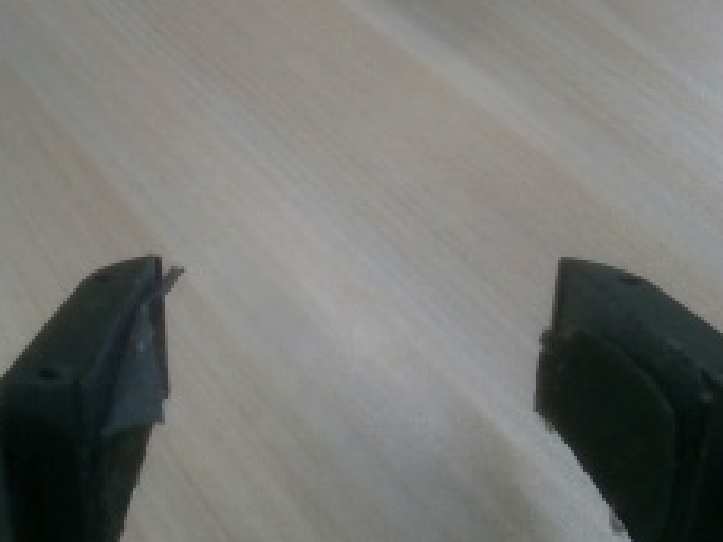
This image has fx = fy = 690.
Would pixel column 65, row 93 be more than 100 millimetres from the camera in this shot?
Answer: yes
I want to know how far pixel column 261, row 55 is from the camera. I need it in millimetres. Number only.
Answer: 179
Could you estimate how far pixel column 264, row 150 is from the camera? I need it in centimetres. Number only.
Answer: 16.4
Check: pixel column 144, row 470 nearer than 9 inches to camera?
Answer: yes
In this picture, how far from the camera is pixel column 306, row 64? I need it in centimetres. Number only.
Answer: 17.7
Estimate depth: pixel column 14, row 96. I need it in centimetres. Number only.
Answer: 17.1
